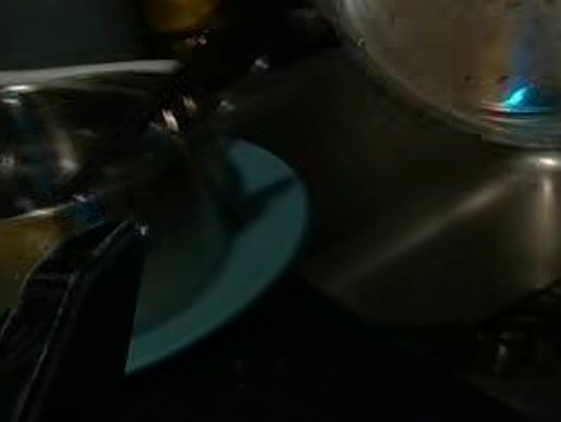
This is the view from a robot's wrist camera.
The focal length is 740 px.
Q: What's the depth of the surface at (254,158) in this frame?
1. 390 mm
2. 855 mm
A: 1
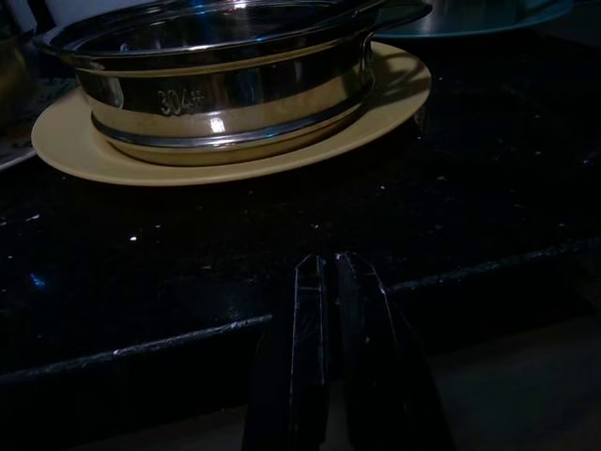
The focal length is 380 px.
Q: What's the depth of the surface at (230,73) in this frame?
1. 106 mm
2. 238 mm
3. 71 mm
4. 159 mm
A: 4
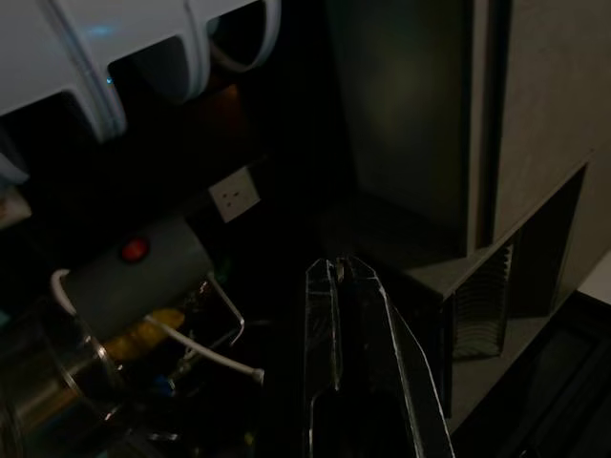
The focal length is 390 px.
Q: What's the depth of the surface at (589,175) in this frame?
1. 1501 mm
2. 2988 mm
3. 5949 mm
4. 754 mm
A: 4
